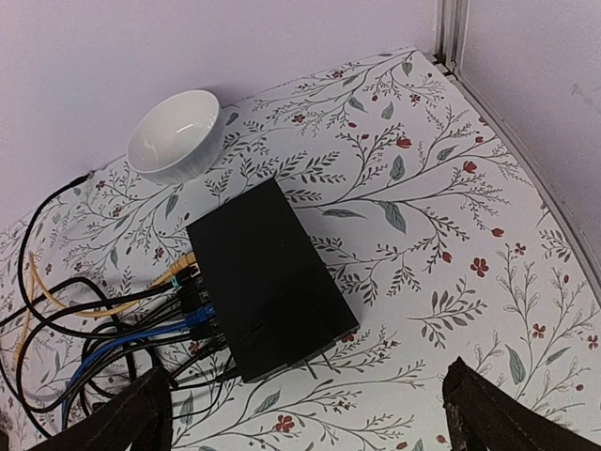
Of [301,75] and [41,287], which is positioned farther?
[301,75]

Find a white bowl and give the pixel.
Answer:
[177, 133]

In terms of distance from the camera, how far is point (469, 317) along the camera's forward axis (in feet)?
0.75

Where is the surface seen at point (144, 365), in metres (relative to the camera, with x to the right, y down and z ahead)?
(-0.156, 0.139, 0.268)

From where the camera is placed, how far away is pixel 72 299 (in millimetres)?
324

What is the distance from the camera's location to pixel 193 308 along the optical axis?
0.879ft

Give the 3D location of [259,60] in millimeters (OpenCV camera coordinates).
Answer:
(-53, -205, 365)

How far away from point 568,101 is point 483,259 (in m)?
0.20

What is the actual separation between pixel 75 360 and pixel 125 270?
129 mm

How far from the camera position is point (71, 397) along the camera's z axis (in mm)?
236

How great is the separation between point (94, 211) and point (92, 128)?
4.57 inches

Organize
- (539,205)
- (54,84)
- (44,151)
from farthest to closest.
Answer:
(44,151) → (54,84) → (539,205)

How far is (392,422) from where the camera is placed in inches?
8.13

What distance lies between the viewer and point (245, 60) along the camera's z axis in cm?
35.9

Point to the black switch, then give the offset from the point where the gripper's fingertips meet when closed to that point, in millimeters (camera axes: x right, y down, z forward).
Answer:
[268,277], offset (-29, -9, 163)

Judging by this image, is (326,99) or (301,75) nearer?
(326,99)

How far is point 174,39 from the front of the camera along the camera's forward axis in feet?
1.00

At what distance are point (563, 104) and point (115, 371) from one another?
1.786ft

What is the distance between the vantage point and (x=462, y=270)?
0.815 ft
